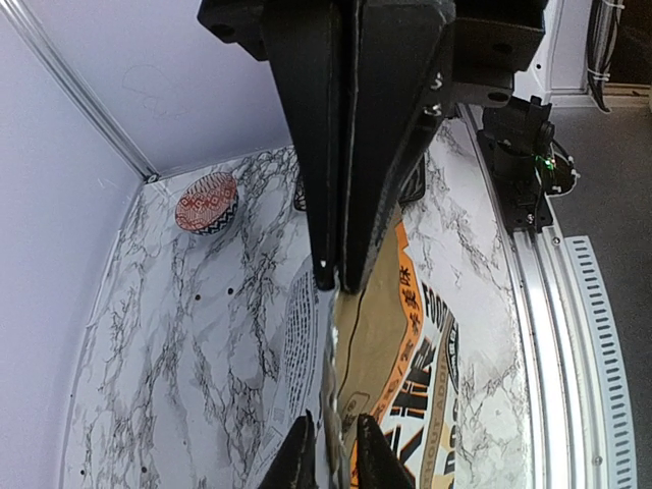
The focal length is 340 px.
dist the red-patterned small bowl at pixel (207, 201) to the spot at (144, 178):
309 millimetres
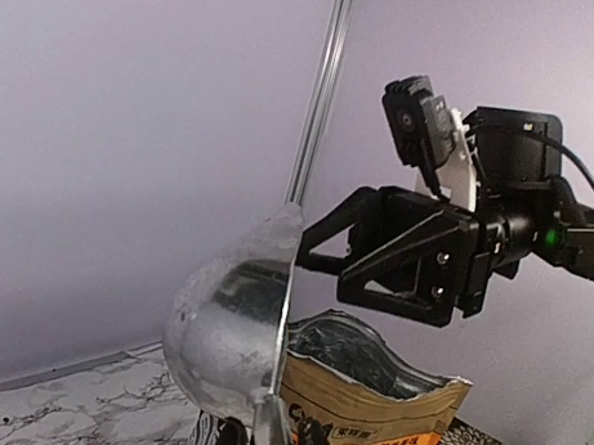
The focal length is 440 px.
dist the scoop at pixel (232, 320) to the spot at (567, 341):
781 millimetres
